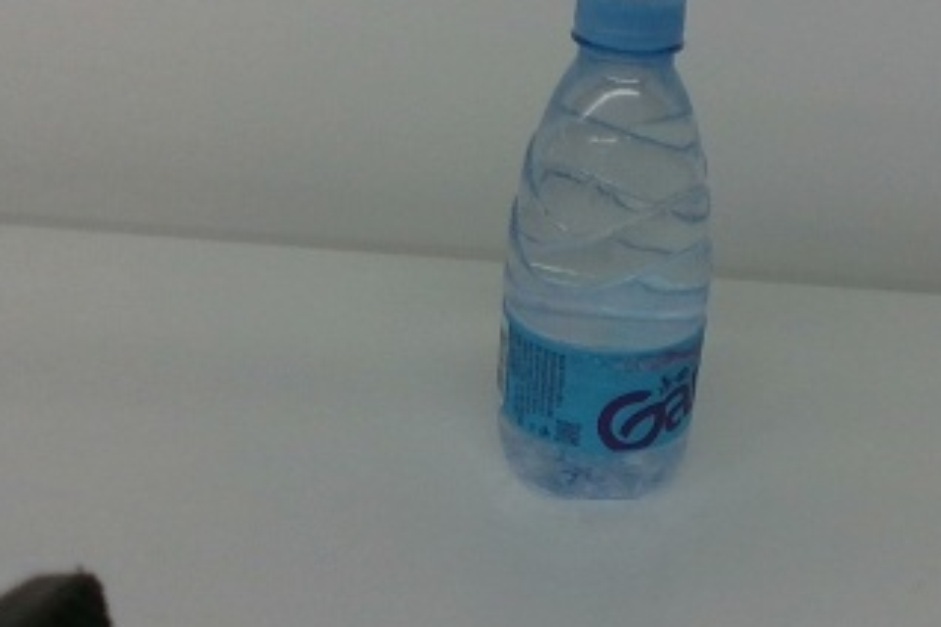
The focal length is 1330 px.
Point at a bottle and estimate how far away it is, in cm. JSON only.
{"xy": [608, 235], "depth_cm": 38.6}
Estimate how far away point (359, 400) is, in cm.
49.5
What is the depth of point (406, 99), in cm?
61.7
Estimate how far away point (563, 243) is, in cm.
38.9
